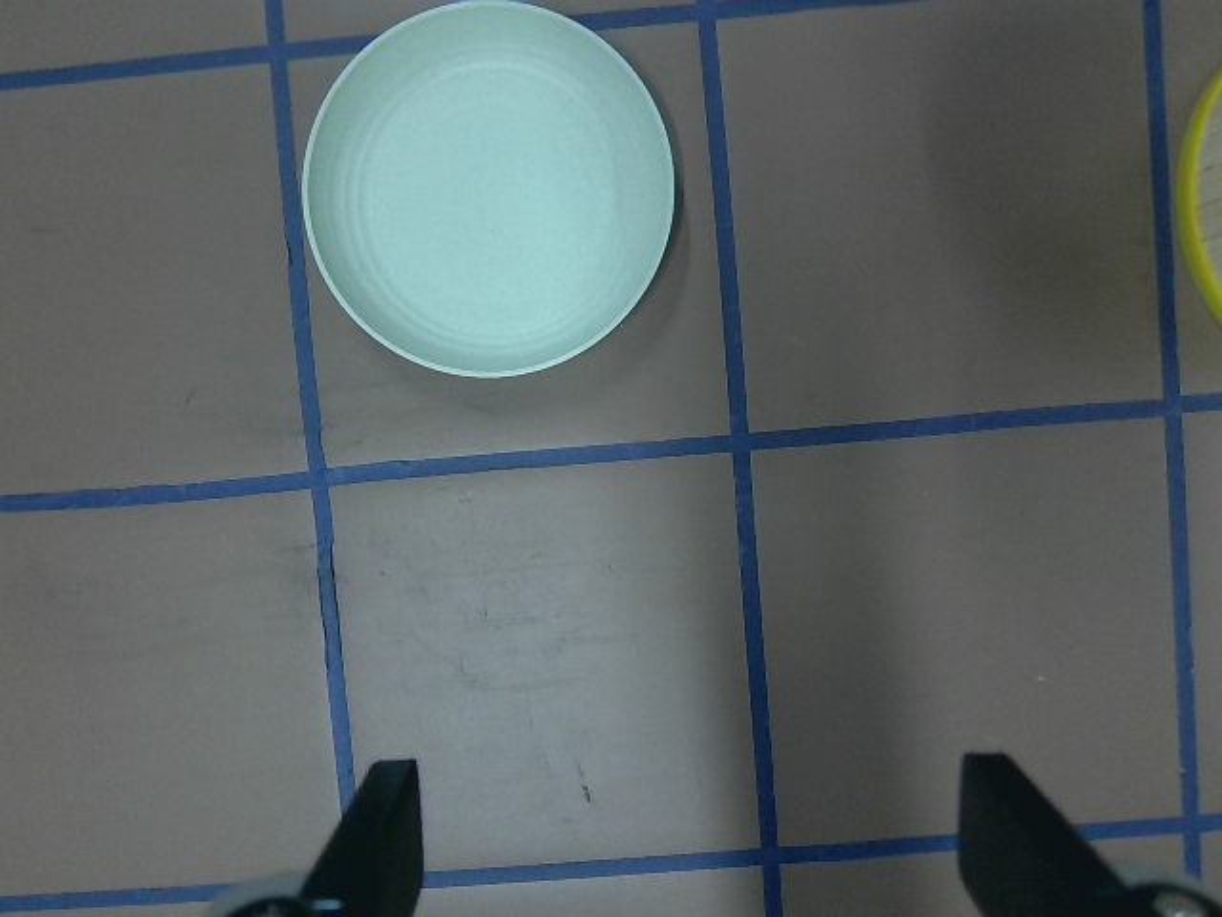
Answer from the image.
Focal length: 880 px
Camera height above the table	50.2 cm
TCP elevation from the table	34.4 cm
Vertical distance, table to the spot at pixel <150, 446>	0.0 cm
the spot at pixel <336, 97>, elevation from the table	2.6 cm
